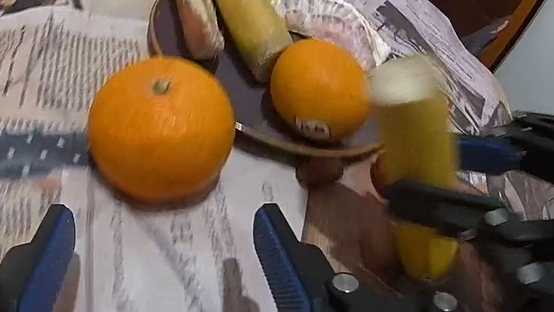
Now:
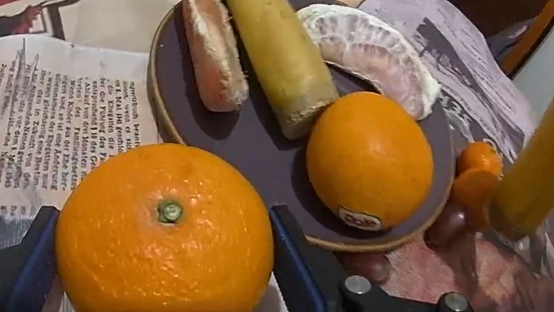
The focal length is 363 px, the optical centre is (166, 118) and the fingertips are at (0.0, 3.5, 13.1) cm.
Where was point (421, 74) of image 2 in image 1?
[371, 37]
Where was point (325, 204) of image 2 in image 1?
[285, 120]
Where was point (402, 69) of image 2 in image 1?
[355, 33]
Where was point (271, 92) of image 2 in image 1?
[242, 43]
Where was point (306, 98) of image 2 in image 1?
[268, 43]
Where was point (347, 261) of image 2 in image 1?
[305, 162]
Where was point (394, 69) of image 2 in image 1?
[347, 34]
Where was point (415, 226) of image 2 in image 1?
[362, 143]
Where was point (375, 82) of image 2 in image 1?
[331, 43]
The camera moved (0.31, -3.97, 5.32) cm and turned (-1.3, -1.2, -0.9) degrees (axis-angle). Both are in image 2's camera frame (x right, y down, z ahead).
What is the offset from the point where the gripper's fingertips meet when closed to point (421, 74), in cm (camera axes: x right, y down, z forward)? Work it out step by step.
Match in image 1: (371, 37)
Lens distortion: too large to triangulate
Depth ≈ 19.9 cm
Right of the camera ≈ 17.1 cm
Down from the camera ≈ -3.0 cm
From the fingertips = (right, down, depth) - fingertips = (17.1, -3.0, 19.9) - (0.0, 3.5, 13.1) = (17.1, -6.5, 6.8) cm
Between the fingers? no
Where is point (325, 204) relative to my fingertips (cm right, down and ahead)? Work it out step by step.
Match in image 1: (285, 120)
Lens distortion: too large to triangulate
Depth ≈ 14.0 cm
Right of the camera ≈ 6.7 cm
Down from the camera ≈ 3.6 cm
From the fingertips = (right, down, depth) - fingertips = (6.7, 3.6, 14.0) - (0.0, 3.5, 13.1) = (6.7, 0.1, 0.9) cm
Between the fingers? no
